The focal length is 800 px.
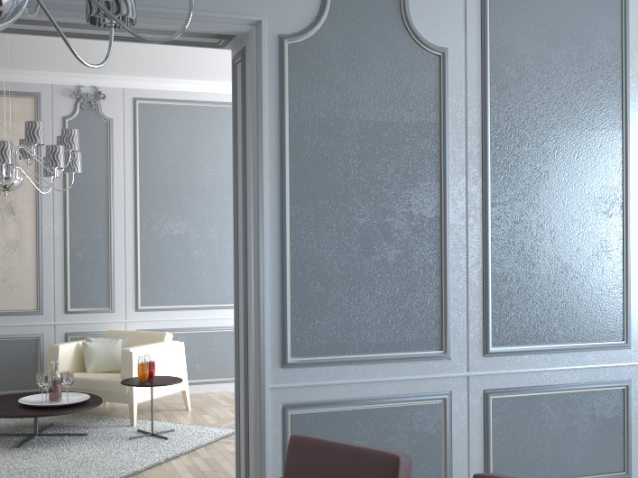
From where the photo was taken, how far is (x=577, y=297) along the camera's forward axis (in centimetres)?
400

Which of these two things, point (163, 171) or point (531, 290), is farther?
point (163, 171)

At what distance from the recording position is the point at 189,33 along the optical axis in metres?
3.42

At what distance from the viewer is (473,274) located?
380 cm

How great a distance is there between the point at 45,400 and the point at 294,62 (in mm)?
3145

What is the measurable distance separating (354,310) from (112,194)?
12.4 feet

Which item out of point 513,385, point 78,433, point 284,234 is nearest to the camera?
point 284,234

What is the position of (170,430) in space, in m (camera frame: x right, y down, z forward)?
(-1.02, 1.32, 5.42)

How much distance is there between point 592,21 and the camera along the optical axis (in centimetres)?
406

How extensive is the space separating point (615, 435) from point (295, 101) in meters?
2.32

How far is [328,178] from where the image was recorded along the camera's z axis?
3.55 m

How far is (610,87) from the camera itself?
409cm

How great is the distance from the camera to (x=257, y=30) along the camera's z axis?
11.3 feet

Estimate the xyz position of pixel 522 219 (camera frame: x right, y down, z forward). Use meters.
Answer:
(0.98, -0.09, 3.90)

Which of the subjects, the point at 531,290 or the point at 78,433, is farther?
the point at 78,433

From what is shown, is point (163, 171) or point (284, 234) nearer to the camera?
point (284, 234)

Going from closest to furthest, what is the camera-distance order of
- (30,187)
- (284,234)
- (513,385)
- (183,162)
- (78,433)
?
1. (284,234)
2. (513,385)
3. (78,433)
4. (30,187)
5. (183,162)

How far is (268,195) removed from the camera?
11.3 ft

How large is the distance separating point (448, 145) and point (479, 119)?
208mm

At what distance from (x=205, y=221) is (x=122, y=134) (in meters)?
1.03

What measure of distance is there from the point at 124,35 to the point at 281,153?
85 centimetres

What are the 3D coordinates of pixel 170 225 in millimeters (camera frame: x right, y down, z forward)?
(-1300, -114, 6933)

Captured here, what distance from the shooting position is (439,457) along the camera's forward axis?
3.72m
